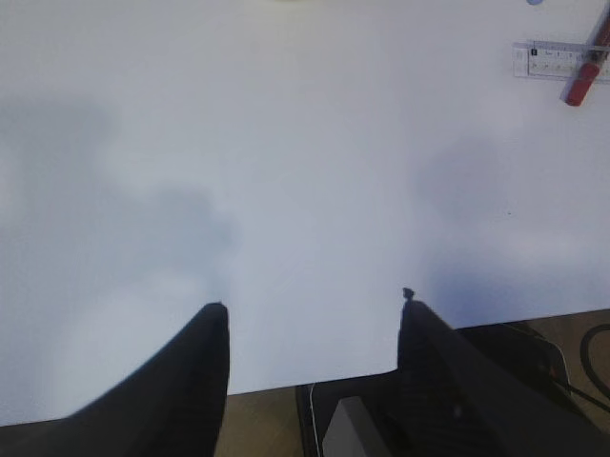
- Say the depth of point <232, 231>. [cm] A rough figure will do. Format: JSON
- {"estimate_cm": 36}
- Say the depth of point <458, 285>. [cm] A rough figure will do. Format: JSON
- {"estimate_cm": 36}
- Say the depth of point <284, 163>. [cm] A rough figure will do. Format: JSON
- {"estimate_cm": 36}
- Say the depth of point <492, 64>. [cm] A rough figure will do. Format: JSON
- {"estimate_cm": 39}
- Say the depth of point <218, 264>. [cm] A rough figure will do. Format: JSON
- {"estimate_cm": 35}
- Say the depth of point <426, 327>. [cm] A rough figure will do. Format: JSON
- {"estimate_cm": 10}
